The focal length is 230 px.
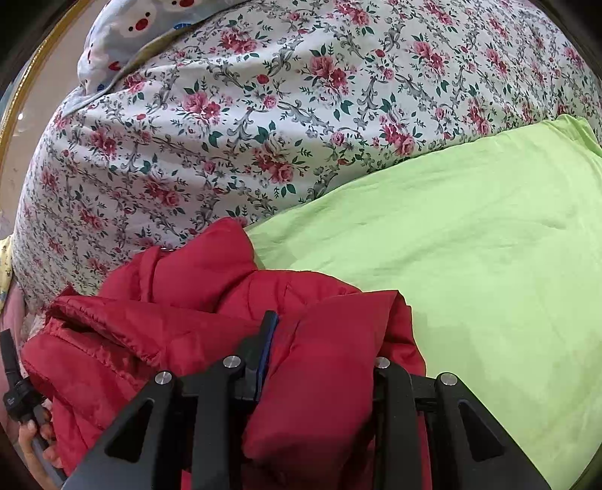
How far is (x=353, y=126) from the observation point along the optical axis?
8.71 inches

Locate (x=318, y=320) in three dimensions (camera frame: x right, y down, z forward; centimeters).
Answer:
(0.6, 2.7, 9.7)

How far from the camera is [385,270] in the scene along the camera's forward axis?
0.18m

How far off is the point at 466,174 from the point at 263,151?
0.22 metres

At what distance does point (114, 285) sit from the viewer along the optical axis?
211mm

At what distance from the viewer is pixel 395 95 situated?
0.21 metres

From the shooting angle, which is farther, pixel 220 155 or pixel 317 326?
pixel 220 155

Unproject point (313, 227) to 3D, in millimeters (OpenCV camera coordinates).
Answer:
(8, -32, 245)

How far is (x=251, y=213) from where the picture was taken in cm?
28.0

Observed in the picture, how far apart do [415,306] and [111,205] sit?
37.1cm

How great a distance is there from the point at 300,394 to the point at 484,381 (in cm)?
11.9

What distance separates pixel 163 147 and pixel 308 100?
0.557ft

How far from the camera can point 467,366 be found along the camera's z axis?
0.11 m

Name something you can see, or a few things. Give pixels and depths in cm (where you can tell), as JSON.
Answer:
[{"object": "bear-print pillow", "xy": [124, 34]}, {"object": "duvet", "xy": [263, 112], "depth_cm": 20.8}]

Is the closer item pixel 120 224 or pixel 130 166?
pixel 130 166

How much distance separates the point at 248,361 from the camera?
0.269 feet

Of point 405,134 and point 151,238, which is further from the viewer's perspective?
point 151,238

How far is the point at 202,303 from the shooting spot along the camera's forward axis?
0.20 metres
